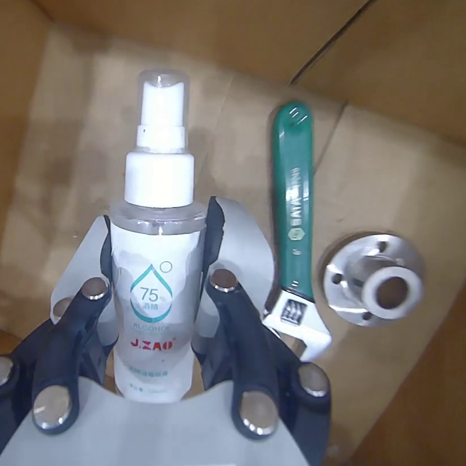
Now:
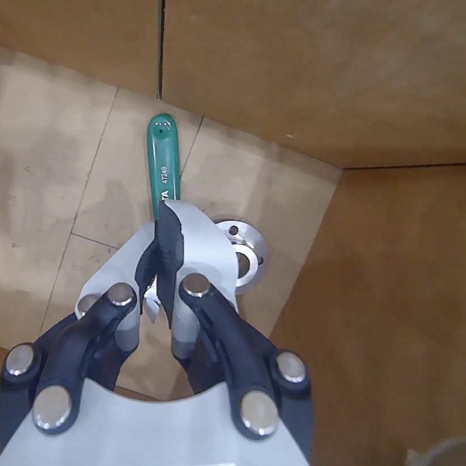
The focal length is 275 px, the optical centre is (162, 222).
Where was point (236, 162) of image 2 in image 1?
[384, 160]
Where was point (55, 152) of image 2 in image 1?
hidden
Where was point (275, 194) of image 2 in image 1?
[432, 200]
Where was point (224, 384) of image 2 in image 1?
on the gripper
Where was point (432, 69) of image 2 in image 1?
out of view
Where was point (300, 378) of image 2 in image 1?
on the gripper
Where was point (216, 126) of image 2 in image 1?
[361, 114]
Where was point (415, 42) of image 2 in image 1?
out of view
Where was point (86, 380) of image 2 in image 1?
on the gripper
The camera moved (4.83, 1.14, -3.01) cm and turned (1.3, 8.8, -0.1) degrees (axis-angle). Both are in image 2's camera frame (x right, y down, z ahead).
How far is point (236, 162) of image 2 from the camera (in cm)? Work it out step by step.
In image 1: (384, 160)
Lens distortion: too large to triangulate
Estimated depth ≈ 19.3 cm
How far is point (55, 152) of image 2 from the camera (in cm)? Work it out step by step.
In image 1: hidden, so can't triangulate
Estimated depth ≈ 19.3 cm
